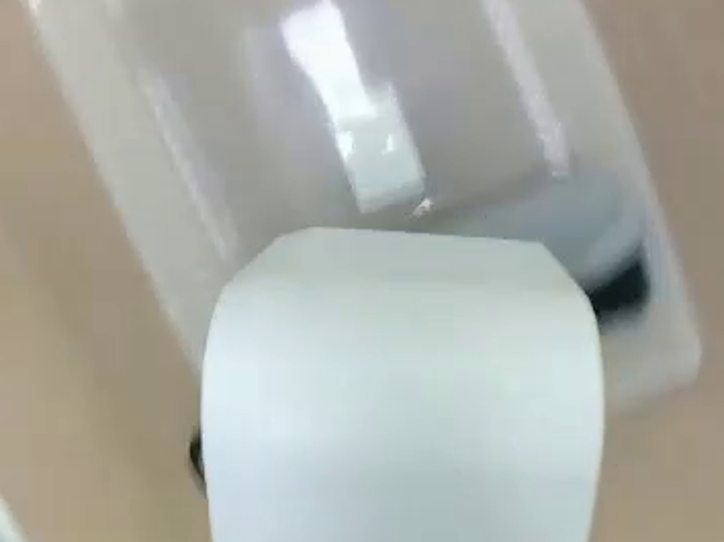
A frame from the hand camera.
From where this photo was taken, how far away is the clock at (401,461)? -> 78 millimetres
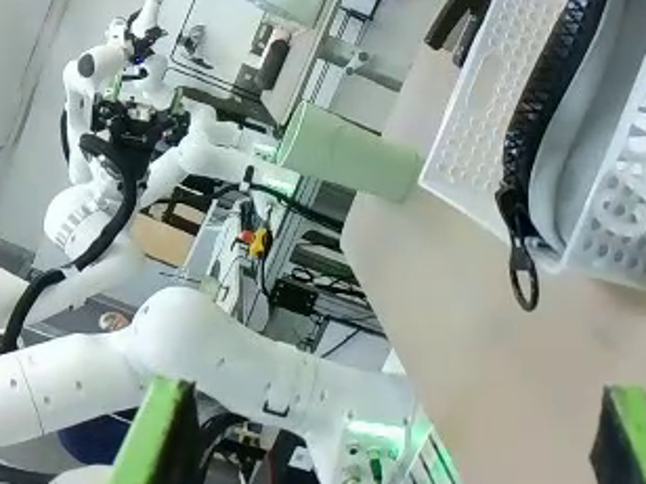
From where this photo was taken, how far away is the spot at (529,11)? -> 643 millimetres
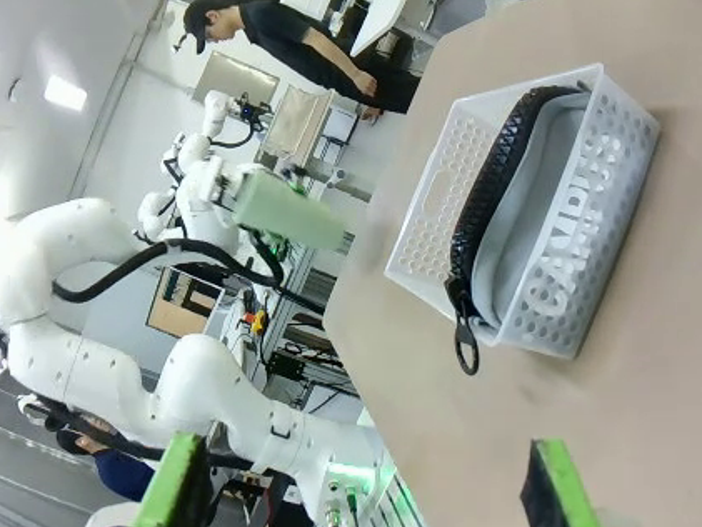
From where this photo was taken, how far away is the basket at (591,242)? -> 402 millimetres
